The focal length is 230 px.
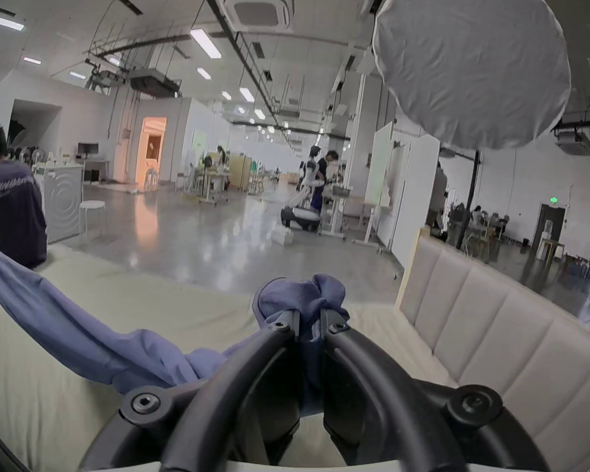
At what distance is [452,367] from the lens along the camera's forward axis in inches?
19.94

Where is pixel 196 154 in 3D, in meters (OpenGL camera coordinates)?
(-3.274, 2.595, -6.592)

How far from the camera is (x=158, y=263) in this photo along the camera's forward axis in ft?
6.553

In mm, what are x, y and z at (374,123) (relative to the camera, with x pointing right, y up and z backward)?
(2091, 2948, -5191)

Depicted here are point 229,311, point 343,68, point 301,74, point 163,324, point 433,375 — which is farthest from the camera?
point 301,74

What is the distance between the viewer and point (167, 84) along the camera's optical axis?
5.110 metres

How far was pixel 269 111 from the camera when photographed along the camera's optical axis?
6.864 m

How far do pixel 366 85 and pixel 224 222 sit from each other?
507.0 centimetres

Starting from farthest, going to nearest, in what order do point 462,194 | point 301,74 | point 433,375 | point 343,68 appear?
point 462,194 → point 301,74 → point 343,68 → point 433,375

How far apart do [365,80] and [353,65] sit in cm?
84.9

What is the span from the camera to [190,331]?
63.7cm

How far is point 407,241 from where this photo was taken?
2.675 m

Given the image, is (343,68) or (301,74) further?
(301,74)

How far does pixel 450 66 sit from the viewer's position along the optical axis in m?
0.542

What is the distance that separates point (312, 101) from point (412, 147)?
5.386 meters

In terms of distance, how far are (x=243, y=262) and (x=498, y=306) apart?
2.248 meters

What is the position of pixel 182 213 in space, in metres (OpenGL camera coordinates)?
(-2.196, 0.406, -4.028)

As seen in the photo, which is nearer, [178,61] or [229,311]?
[229,311]

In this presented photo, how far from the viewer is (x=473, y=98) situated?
57.1 cm

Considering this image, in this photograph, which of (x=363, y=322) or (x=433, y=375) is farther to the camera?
(x=363, y=322)

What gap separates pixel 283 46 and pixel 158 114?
14.756 ft

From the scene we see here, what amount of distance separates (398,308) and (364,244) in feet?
9.346

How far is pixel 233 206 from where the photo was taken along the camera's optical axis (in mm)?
5230
